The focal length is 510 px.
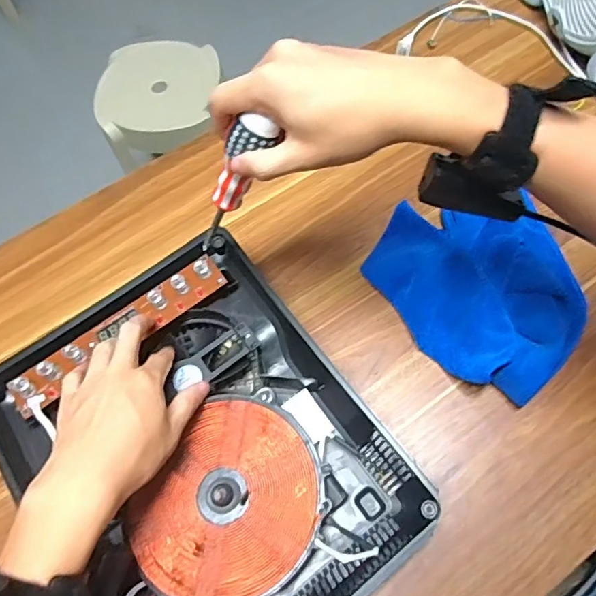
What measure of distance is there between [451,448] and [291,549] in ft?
0.555

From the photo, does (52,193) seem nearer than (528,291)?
No

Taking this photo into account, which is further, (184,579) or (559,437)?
(559,437)

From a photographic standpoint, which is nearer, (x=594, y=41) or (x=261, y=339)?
(x=261, y=339)

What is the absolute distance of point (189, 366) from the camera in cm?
47.7

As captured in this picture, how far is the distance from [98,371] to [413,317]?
0.286m

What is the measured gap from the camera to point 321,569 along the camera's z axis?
1.400ft

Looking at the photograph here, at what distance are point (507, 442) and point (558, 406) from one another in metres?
0.060

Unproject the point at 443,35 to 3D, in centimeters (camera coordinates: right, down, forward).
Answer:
(20.2, -36.3, 68.1)

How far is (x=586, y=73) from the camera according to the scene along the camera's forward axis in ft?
2.013

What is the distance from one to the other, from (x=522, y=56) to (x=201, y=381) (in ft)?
1.939

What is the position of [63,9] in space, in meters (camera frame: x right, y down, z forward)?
(-0.957, -1.192, 2.156)

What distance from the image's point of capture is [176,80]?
1116 mm

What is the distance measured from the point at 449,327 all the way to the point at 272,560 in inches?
9.93

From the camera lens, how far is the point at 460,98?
0.928ft

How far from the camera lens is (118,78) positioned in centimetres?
107.9

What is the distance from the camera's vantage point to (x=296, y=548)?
405 millimetres

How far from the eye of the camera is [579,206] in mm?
293

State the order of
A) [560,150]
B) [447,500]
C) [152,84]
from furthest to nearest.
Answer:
[152,84] > [447,500] > [560,150]

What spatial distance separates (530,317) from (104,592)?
42.8 cm

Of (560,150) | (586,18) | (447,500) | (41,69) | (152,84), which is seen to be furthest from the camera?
(41,69)

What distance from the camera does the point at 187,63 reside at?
1.112 metres

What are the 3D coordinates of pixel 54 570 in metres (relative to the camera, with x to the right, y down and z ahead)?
(-0.137, 0.155, 0.312)
